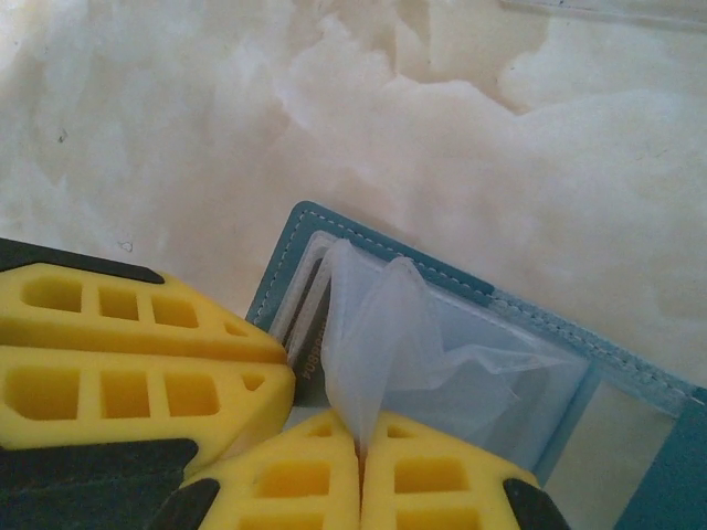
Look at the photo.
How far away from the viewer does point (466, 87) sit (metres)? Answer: 0.109 m.
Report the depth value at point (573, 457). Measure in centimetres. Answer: 9.6 cm.
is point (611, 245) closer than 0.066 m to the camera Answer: No.
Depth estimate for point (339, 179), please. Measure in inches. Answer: 4.8 in.
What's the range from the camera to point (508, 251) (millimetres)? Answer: 104 mm.
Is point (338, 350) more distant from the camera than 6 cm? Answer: Yes.
